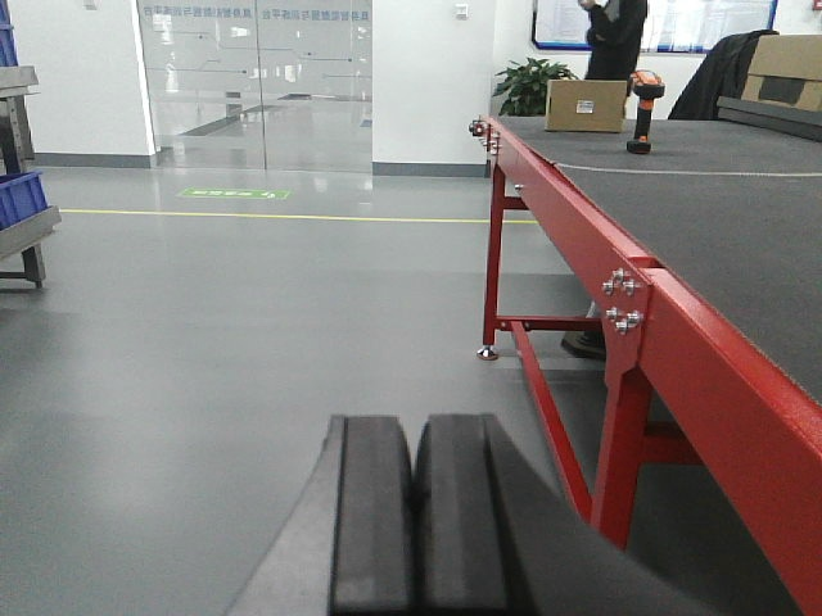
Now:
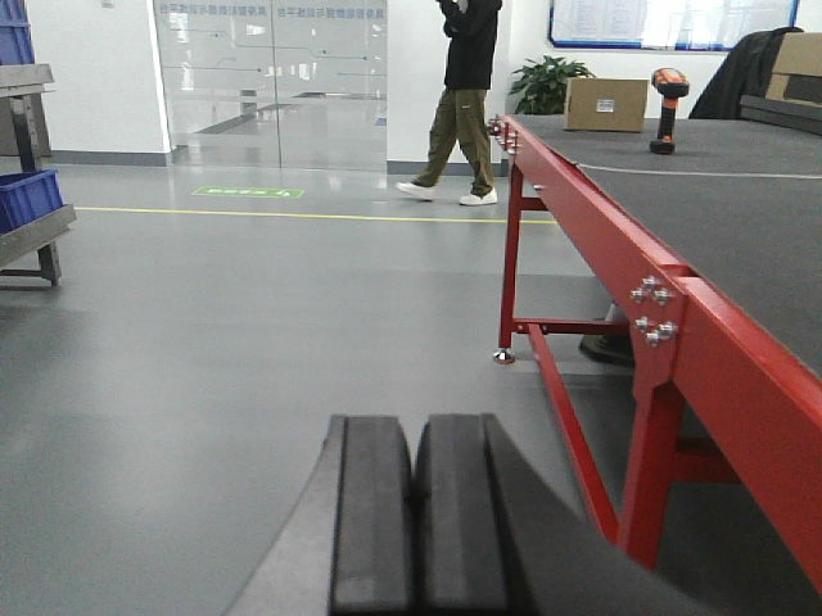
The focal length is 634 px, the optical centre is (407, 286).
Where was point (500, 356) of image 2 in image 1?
[484, 353]
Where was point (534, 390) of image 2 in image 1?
[517, 385]
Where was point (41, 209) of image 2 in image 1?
[26, 211]
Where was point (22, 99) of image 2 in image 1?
[6, 101]
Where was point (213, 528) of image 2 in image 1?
[201, 523]
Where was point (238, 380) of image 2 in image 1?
[224, 379]
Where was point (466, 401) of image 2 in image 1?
[451, 397]
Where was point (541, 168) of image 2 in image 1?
[521, 168]
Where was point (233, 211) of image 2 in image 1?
[218, 212]
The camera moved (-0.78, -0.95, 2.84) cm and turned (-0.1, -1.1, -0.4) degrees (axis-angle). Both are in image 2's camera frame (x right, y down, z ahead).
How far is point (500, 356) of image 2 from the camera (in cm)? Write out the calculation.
Same point in image 1: (484, 353)
Lens distortion: small
Corrected for the turn = (484, 353) rotated by (0.1, 1.1, 0.4) degrees = (496, 353)
Shift in x = 496 - 500 = -4 px, too small to triangulate
Estimated depth ≈ 215.5 cm
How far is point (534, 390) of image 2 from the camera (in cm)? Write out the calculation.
Same point in image 1: (517, 385)
Lens distortion: small
Corrected for the turn = (517, 385) rotated by (0.1, 1.1, 0.4) degrees = (529, 385)
Shift in x = 529 - 534 = -5 px, too small to triangulate
Estimated depth ≈ 197.9 cm
